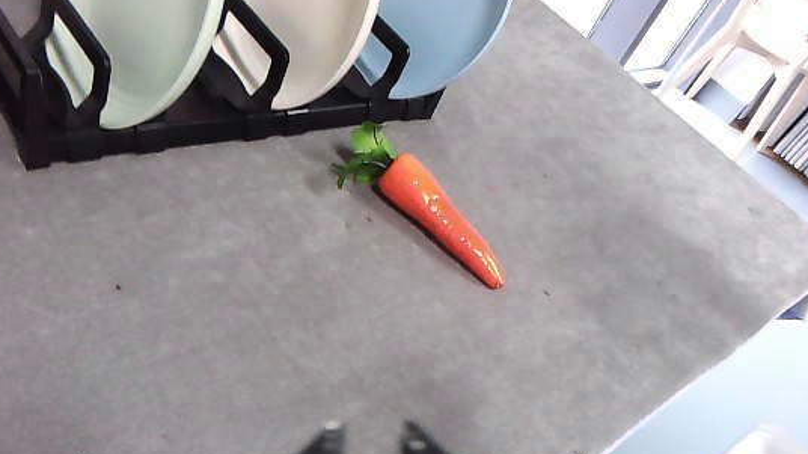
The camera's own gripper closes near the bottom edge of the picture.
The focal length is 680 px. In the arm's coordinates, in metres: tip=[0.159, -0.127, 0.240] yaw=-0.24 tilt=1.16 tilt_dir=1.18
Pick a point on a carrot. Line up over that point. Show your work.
Carrot: pixel (442, 214)
Going straight down, the gripper lands: below the image
Offset right in the image ≈ 0.130 m
Offset up in the image ≈ 0.373 m
Image right, in the arm's axes = (cos(yaw), sin(yaw)) = (cos(-0.24), sin(-0.24)) = (0.971, -0.238)
Image up, in the arm's axes = (-sin(yaw), cos(yaw)) = (0.238, 0.971)
Move = offset right × image right + offset up × image up = 0.130 × (0.971, -0.238) + 0.373 × (0.238, 0.971) = (0.215, 0.331) m
New position = tip + move = (0.159, -0.127) + (0.215, 0.331) = (0.374, 0.204) m
Length of the move = √(0.215² + 0.331²) = 0.395 m
Lined up already (within 0.02 m)? 0.395 ≥ 0.02, so no
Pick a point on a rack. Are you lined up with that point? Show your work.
Rack: pixel (15, 80)
Going straight down, the gripper lands: below the image
Offset right in the image ≈ -0.187 m
Offset up in the image ≈ 0.352 m
Image right, in the arm's axes = (cos(yaw), sin(yaw)) = (cos(-0.24), sin(-0.24)) = (0.971, -0.238)
Image up, in the arm's axes = (-sin(yaw), cos(yaw)) = (0.238, 0.971)
Move = offset right × image right + offset up × image up = -0.187 × (0.971, -0.238) + 0.352 × (0.238, 0.971) = (-0.098, 0.386) m
New position = tip + move = (0.159, -0.127) + (-0.098, 0.386) = (0.061, 0.259) m
Length of the move = √((-0.098)² + 0.386²) = 0.398 m
Lined up (within 0.02 m)? 0.398 ≥ 0.02, so no
